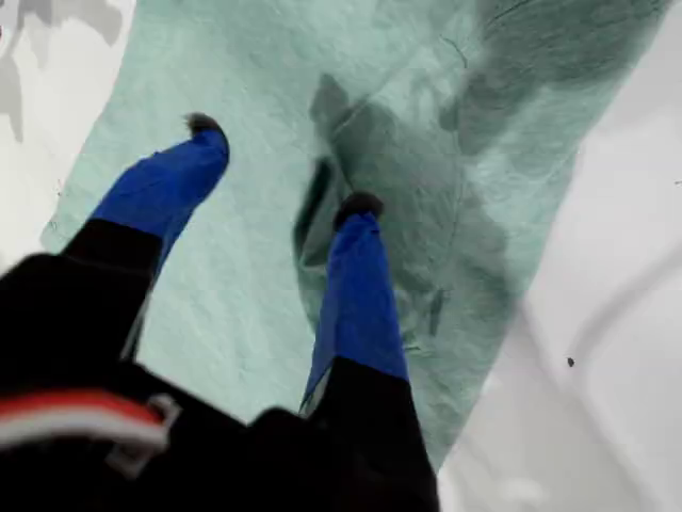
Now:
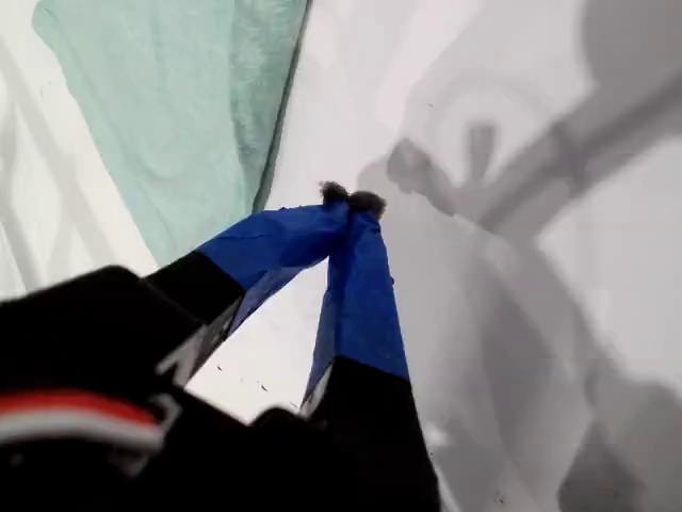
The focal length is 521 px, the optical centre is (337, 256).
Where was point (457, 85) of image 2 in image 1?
out of view
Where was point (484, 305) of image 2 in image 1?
out of view
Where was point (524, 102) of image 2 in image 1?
out of view
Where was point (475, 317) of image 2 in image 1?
out of view
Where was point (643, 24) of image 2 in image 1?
out of view
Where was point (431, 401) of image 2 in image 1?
out of view
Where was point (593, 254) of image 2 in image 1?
out of view
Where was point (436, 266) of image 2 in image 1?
out of view
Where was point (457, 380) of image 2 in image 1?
out of view
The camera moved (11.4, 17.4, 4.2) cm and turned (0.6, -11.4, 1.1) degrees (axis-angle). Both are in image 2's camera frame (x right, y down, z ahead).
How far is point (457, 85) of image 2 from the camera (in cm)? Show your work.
Same point in image 1: out of view, so can't triangulate
Depth ~ 16.0 cm
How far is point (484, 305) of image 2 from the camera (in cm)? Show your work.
Same point in image 1: out of view, so can't triangulate
Depth ~ 16.9 cm
